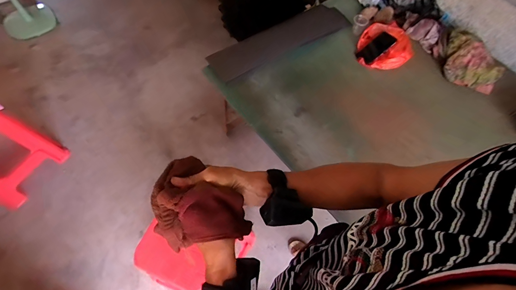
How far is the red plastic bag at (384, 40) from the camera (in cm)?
114.5
